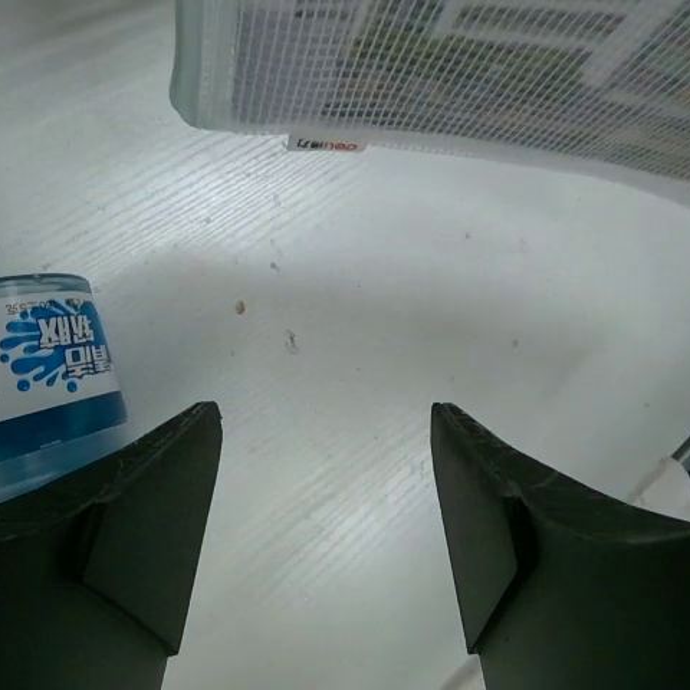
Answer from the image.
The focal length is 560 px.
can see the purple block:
no
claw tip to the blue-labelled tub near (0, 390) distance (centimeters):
9
